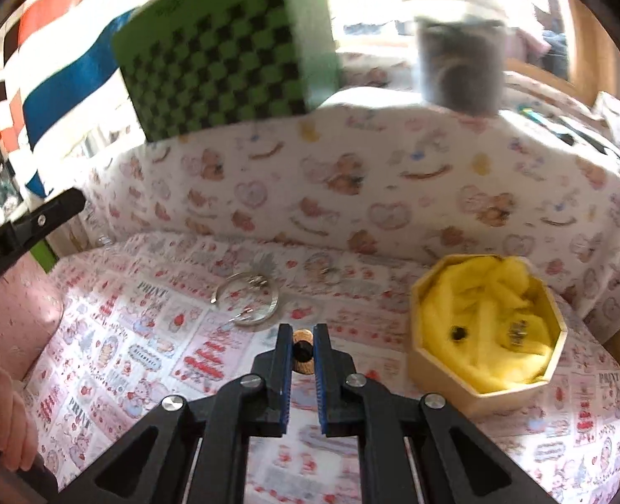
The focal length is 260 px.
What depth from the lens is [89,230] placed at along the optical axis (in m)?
0.401

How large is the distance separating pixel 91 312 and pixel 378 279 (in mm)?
348

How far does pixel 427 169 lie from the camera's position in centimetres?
17.3

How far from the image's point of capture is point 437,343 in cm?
13.8

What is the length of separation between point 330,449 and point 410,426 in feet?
0.306

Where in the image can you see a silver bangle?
(247, 303)

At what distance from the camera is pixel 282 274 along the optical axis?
24.5 cm

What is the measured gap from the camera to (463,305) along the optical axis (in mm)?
175

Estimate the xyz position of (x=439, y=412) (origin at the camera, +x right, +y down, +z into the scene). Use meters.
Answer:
(0.040, 0.048, 0.060)

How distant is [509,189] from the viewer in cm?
15.0

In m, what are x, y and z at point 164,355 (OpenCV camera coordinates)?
(-0.128, 0.090, 0.185)

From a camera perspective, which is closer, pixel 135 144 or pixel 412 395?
pixel 412 395

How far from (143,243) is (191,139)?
197 mm

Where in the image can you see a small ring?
[328,272]

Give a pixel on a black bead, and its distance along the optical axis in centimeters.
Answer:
(303, 351), 11.4 centimeters

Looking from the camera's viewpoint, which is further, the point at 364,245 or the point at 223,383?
the point at 364,245

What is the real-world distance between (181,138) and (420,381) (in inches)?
11.59

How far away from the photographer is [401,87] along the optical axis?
21.3 centimetres

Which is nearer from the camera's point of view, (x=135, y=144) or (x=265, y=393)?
(x=265, y=393)

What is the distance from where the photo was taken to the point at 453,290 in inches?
6.97
